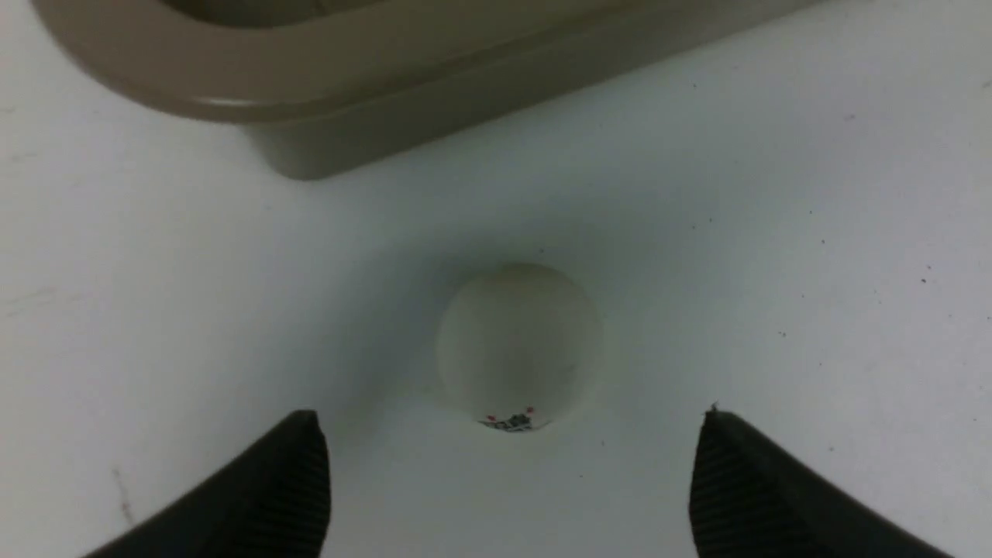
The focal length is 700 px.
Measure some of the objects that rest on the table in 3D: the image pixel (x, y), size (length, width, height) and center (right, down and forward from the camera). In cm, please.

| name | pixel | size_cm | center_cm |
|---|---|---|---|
| white ping pong ball | [518, 347] | [4.1, 3.7, 3.2] | [0.5, 1.9, 17.4] |

